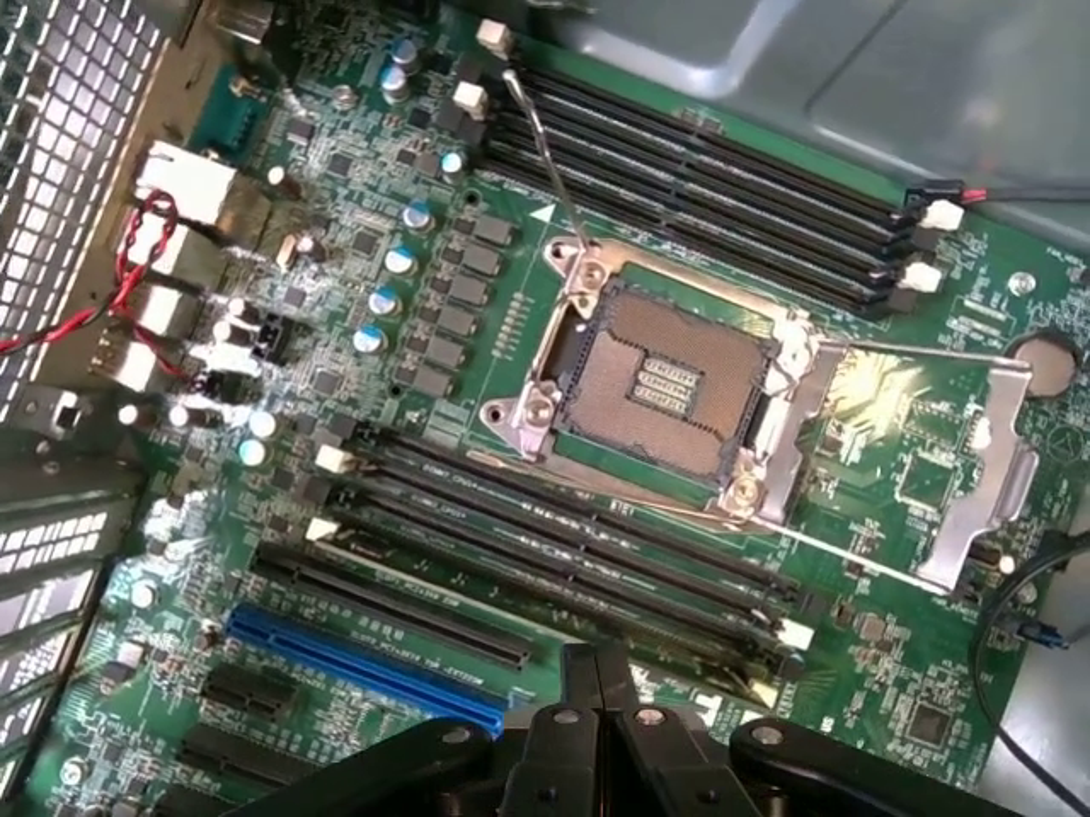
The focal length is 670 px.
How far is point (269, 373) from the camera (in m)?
0.21
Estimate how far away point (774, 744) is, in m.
0.10
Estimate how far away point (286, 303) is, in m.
0.21
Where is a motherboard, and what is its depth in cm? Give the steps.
Location: (746, 434)
Edge pixels: (139, 394), (1040, 539)
Apparent span = √((1040 − 139)² + (539 − 394)²) = 913 px
True span ≈ 29.7 cm
Distance from the camera = focal length × true span / apparent span = 670 × 29.7 / 913 = 21.8 cm
